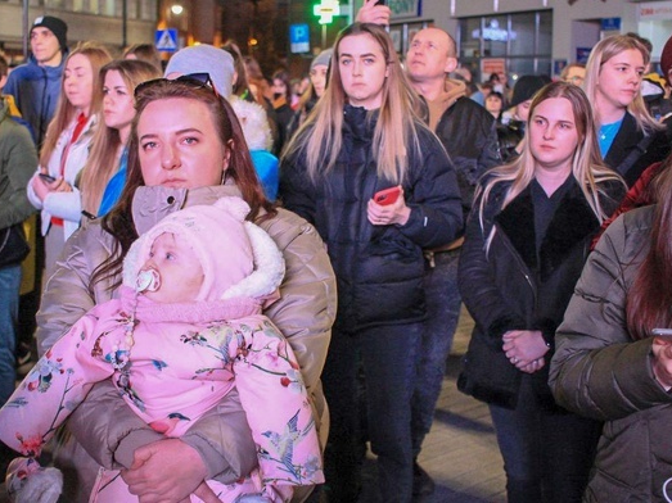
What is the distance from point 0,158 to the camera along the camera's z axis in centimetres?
542

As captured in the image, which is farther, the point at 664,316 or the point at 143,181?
the point at 143,181

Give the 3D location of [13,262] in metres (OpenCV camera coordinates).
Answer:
(-1.84, 0.06, 5.37)

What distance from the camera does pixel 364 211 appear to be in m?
4.34

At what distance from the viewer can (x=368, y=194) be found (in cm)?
434

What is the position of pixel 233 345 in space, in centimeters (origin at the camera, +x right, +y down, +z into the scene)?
(-27, 24, 241)

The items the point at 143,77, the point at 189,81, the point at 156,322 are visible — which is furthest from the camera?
the point at 143,77

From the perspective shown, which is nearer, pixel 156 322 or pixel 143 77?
pixel 156 322

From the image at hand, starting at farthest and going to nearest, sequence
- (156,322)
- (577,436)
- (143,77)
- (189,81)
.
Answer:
1. (143,77)
2. (577,436)
3. (189,81)
4. (156,322)

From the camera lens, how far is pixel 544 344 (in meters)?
3.87

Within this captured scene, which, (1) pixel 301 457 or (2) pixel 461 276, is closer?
(1) pixel 301 457

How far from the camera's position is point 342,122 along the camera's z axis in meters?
4.49

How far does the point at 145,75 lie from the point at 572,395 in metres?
3.04

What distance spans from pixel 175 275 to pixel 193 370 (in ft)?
0.82

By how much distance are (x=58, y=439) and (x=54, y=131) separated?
3.49 metres

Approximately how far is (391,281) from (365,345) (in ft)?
1.06

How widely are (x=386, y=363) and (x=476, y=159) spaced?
2.04 m

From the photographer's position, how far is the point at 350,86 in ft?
14.8

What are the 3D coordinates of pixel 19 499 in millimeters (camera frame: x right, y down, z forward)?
(-855, 673, 2540)

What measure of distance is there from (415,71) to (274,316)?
3.83m

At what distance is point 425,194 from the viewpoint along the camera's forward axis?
178 inches

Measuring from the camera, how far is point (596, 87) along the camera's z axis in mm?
5340

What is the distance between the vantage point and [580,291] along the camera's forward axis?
267 centimetres
